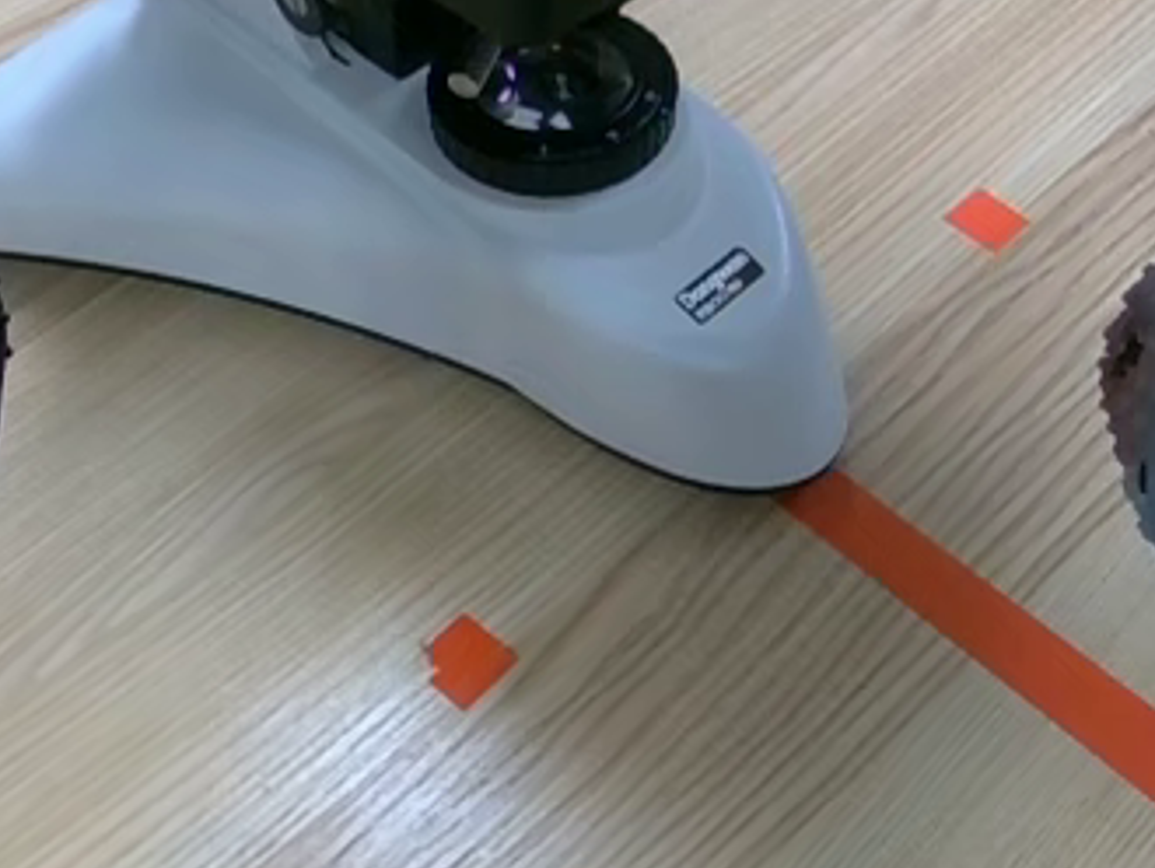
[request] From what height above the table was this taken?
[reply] The camera is at 0.316 metres.
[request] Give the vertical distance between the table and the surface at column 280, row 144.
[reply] It's 0.060 metres up.
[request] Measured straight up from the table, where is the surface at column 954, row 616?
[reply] Its height is 0.000 metres.
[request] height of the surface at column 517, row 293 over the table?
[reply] It's 0.056 metres up.
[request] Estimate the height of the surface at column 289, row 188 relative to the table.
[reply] Its height is 0.055 metres.
